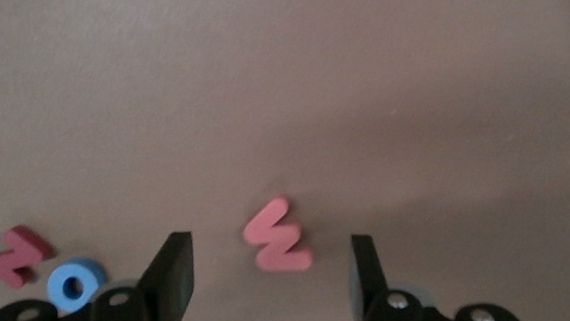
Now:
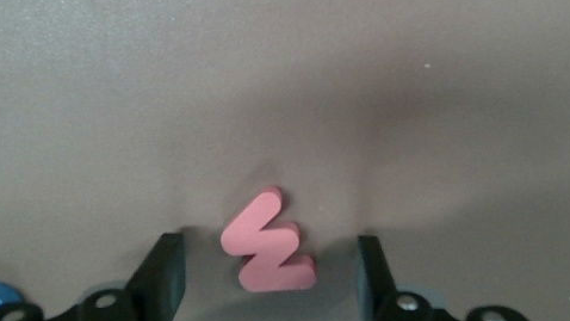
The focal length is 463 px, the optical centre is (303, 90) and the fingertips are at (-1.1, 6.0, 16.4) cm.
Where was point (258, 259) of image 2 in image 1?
[269, 247]
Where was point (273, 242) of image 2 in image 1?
[281, 235]
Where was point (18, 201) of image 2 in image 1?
[102, 201]
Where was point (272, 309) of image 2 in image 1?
[280, 285]
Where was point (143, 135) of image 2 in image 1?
[191, 157]
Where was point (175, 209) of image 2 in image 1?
[213, 210]
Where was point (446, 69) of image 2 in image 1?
[408, 114]
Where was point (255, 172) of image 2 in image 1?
[269, 185]
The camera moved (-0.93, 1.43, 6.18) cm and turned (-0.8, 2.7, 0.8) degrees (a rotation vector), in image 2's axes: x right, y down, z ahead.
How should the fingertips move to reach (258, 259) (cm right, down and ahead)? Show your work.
Match in image 1: (269, 247)
Lens distortion: small
With the camera's turn undone = (269, 247) rotated by (0.8, -2.7, -0.8) degrees = (249, 241)
Disparity in y = 241 - 259 = -18 px
Pixels from centre = 241 - 90 = 151 px
Depth = (focal length * move down - pixels from centre * move ahead) / disparity = (463 * 1.43 - 151 * 6.18) / (-18) = (662.09 - 933.18) / (-18) = -271.09 / (-18) = 15.1 cm
Right of the camera = (x - centre x) * depth / focal length = (258 - 303) * 15.1 / 463 = -1.5 cm
Down from the camera = (y - centre y) * depth / focal length = (259 - 90) * 15.1 / 463 = 5.5 cm
Offset = (right, down, depth) - fingertips = (-1.5, 5.5, 15.1) - (-1.1, 6.0, 16.4) = (-0.4, -0.5, -1.3) cm
Is that point where the fingertips would close? yes
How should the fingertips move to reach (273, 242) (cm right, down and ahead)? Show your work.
Match in image 1: (281, 235)
Lens distortion: small, but the shift is too small to rely on once the turn is undone
Depth: about 15.5 cm
Right of the camera = (x - centre x) * depth / focal length = (273 - 303) * 15.5 / 463 = -1.0 cm
Down from the camera = (y - centre y) * depth / focal length = (242 - 90) * 15.5 / 463 = 5.1 cm
Offset = (right, down, depth) - fingertips = (-1.0, 5.1, 15.5) - (-1.1, 6.0, 16.4) = (0.1, -0.9, -0.9) cm
Is that point where the fingertips would close? yes
